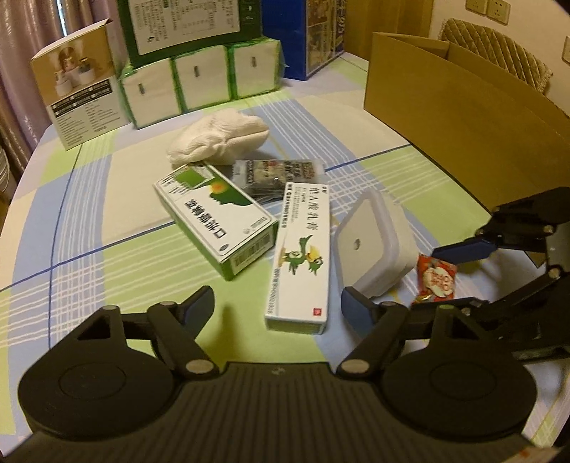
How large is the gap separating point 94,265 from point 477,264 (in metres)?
0.359

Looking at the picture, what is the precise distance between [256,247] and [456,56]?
484mm

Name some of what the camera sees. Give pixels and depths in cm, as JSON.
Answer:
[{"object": "dark crinkly sachet", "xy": [278, 173], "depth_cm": 24.3}, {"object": "green bird", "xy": [302, 253], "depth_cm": 18.3}, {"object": "cardboard box", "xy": [455, 107], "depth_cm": 22.1}, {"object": "checked tablecloth", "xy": [107, 199], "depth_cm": 25.8}]

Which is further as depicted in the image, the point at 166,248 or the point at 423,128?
the point at 423,128

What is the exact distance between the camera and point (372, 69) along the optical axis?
0.310 m

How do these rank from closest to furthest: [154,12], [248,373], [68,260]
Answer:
[248,373]
[68,260]
[154,12]

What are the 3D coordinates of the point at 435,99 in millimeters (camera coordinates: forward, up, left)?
(242, 146, -181)

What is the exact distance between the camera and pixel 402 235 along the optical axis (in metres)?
0.150

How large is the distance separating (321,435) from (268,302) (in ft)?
0.400

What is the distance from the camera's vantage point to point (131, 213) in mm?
244

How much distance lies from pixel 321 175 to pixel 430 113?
6.50 inches

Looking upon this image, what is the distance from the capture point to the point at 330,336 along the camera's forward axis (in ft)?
0.554

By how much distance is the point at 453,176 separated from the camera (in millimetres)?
267

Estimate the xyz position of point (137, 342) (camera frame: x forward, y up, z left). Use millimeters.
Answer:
(160, -84, 102)

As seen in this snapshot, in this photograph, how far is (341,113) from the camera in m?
0.359

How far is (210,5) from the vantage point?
263 millimetres

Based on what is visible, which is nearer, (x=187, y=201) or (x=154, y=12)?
(x=187, y=201)

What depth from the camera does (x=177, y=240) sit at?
0.223 m
